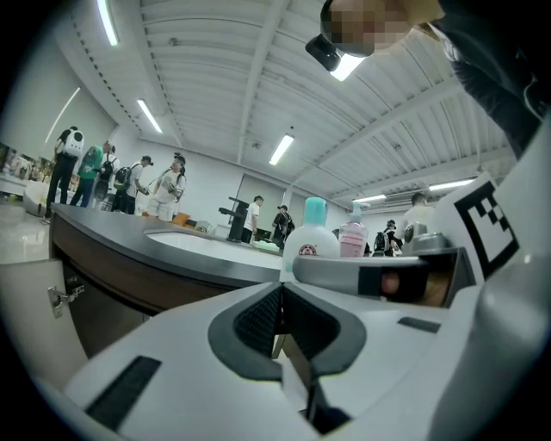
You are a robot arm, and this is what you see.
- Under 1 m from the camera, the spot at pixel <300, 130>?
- No
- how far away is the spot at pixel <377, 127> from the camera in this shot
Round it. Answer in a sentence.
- I'd estimate 1.4 m.
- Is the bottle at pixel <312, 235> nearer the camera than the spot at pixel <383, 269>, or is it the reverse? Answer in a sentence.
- That would be the spot at pixel <383, 269>.
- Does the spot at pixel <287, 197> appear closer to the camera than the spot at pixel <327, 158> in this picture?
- No
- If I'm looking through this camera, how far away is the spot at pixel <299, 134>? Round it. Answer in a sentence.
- I'd estimate 2.3 m.
